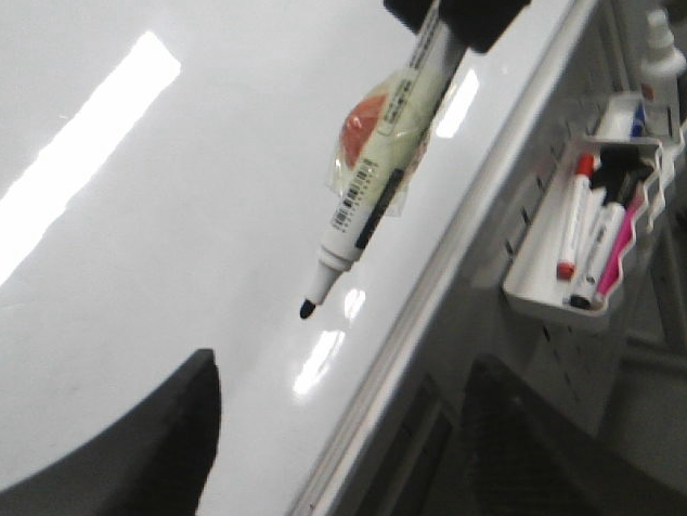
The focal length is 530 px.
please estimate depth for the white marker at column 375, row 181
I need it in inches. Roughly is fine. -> 7in
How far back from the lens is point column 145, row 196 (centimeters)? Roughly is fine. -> 28cm
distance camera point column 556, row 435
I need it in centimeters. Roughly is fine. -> 8cm
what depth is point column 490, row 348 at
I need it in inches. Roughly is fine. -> 18in
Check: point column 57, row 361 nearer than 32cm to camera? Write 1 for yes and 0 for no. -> 1
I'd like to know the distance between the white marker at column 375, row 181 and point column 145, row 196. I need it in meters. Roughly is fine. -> 0.16m
